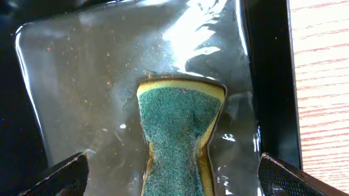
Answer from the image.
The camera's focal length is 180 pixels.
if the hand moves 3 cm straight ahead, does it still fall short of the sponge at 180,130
no
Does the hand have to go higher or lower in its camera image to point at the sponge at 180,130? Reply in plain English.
To face the sponge at 180,130 head-on, the arm should shift in its camera frame up.
